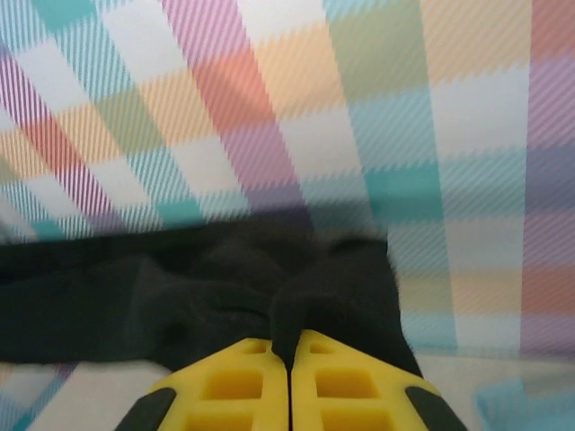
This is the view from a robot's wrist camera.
From the camera's viewpoint, is pixel (x=350, y=97) closer in than pixel (x=436, y=375)? (yes/no)
Answer: yes
depth of pixel (x=249, y=109)
Answer: 43 cm
Which one is closer up, pixel (x=274, y=111) or pixel (x=338, y=233)?
Answer: pixel (x=274, y=111)
What is the depth value of pixel (x=54, y=35)?
Answer: 45 cm
How far back from the lens is pixel (x=405, y=205)?
Answer: 45 cm
